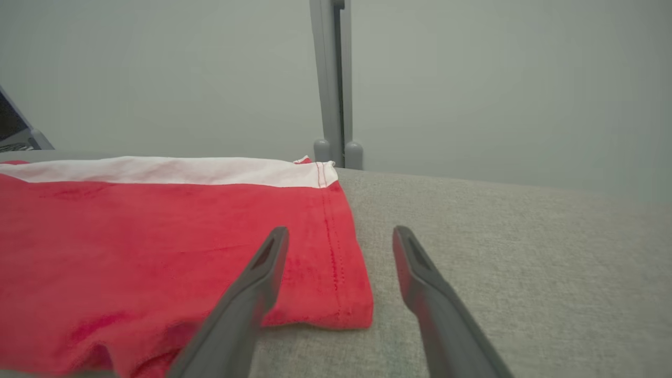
Would the point at (280,354) be more than 5 centimeters from the camera in this shot? Answer yes or no.
Answer: yes
I'd like the distance from the camera to the point at (265,117). Report lengths in cm. Number only.
Answer: 56.9
Work out how far the point at (452,25) is from the camera's viewpoint. Report lengths in cm. Number only.
Answer: 38.1
How far are the point at (452,25) and the point at (150,149) from each other (cm)? Number only.
Answer: 78.0
I'd like to know which is nearer the camera: the point at (613,109) or the point at (279,325).
Answer: point at (279,325)
